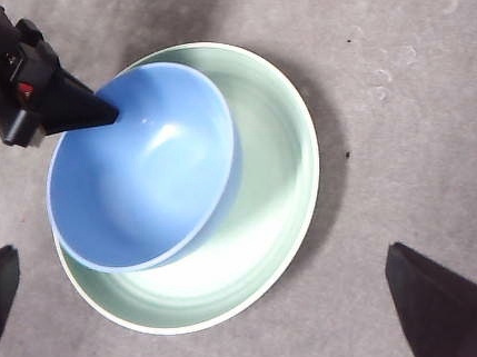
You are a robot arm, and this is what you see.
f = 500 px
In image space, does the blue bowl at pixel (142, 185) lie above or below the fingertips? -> above
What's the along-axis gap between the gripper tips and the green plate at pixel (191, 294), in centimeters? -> about 16.7 centimeters
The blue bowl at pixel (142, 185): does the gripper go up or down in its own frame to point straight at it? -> down
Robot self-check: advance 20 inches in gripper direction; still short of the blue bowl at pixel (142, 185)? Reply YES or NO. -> NO
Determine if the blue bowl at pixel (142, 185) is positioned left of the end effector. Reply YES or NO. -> YES
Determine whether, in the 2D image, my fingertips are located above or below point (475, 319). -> above
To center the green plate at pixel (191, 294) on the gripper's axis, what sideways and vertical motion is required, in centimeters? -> left by 0.8 centimeters; down by 14.2 centimeters
